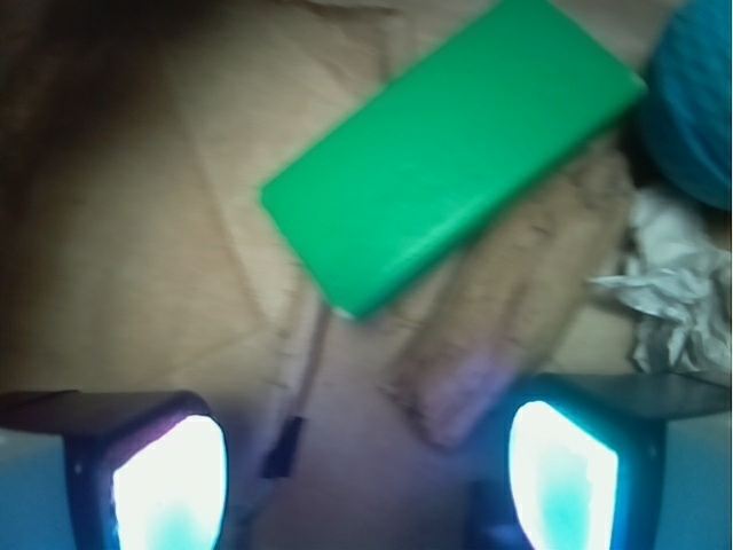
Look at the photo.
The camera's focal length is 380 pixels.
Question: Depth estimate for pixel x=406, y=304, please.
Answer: Pixel x=406, y=304 sits about 0.080 m away.

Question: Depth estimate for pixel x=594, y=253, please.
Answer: Pixel x=594, y=253 sits about 0.069 m away.

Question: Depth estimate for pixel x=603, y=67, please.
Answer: Pixel x=603, y=67 sits about 0.063 m away.

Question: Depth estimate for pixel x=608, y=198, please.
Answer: Pixel x=608, y=198 sits about 0.069 m away.

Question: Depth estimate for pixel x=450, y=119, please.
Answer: Pixel x=450, y=119 sits about 0.066 m away.

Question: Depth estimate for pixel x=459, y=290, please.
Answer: Pixel x=459, y=290 sits about 0.073 m away.

